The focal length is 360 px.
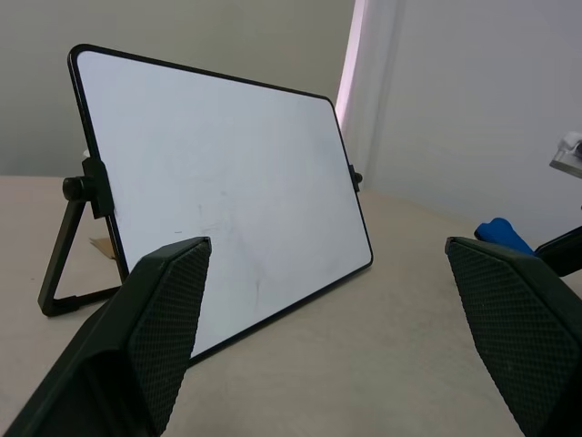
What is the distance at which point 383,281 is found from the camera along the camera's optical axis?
385mm

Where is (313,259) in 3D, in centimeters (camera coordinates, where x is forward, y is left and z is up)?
(33.4, -2.0, -3.7)

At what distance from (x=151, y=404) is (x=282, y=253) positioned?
0.786 ft

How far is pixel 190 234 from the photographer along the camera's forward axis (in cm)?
24.0

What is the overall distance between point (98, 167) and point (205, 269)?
144 millimetres

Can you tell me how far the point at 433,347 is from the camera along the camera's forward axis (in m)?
0.280

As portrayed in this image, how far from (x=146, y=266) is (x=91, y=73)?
0.191 m

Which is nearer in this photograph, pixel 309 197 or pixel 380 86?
pixel 309 197

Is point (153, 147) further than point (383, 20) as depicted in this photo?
No

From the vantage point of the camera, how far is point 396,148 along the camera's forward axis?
959mm

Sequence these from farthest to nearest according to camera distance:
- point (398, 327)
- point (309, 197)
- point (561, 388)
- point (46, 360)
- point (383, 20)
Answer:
point (383, 20)
point (309, 197)
point (398, 327)
point (46, 360)
point (561, 388)

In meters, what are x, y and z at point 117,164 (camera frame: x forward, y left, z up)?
(0.214, 0.104, 0.033)

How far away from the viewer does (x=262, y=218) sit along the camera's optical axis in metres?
0.294

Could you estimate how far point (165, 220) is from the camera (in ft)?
0.751

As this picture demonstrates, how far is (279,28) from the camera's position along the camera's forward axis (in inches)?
34.39

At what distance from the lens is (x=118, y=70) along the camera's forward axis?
22.6cm

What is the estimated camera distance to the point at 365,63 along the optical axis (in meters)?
0.957

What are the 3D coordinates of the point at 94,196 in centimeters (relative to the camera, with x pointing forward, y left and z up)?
(20.4, 11.3, 1.4)

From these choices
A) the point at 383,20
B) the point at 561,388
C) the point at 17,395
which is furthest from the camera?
the point at 383,20

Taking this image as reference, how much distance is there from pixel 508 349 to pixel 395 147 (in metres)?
0.942

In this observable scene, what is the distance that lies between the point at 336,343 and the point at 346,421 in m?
0.072

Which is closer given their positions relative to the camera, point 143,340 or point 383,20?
point 143,340

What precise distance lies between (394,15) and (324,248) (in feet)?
2.702
